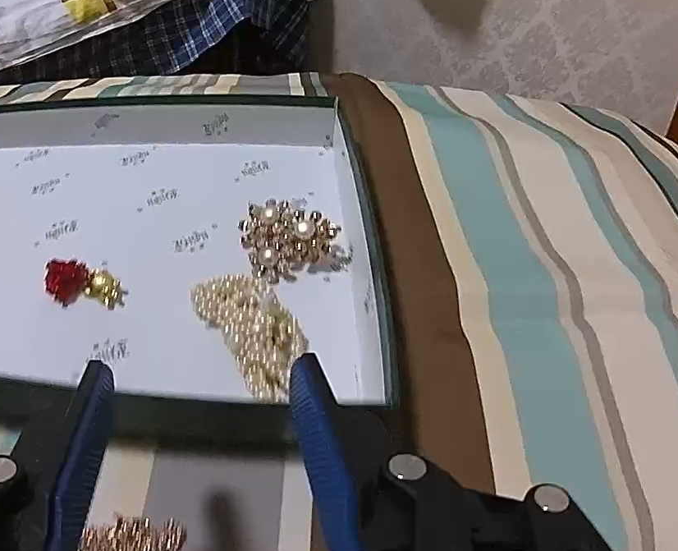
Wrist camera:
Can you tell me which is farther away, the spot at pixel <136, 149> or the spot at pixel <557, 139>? the spot at pixel <557, 139>
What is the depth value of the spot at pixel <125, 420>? 15 cm
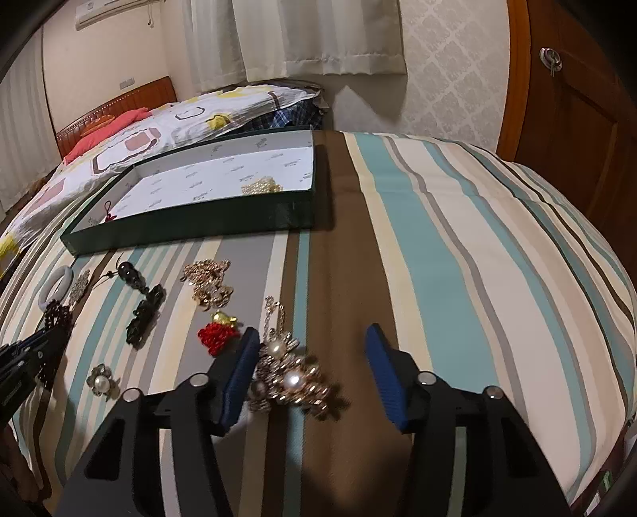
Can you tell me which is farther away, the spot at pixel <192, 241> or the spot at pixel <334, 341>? the spot at pixel <192, 241>
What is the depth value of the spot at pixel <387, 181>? 24 cm
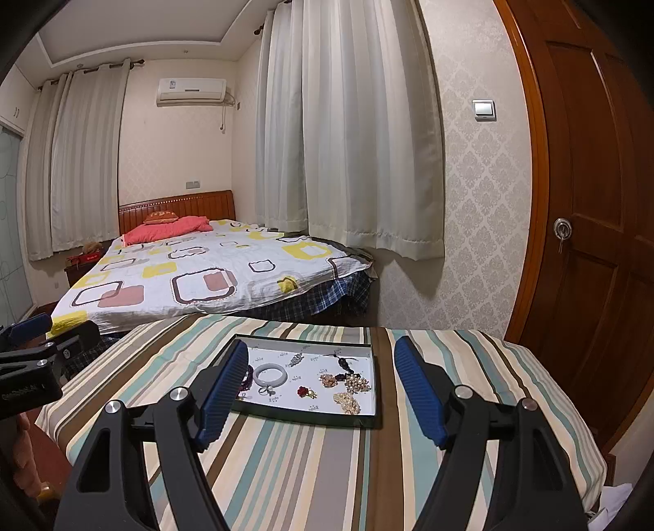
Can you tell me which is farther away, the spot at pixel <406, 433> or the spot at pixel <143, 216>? the spot at pixel <143, 216>
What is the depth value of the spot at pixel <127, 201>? 204 cm
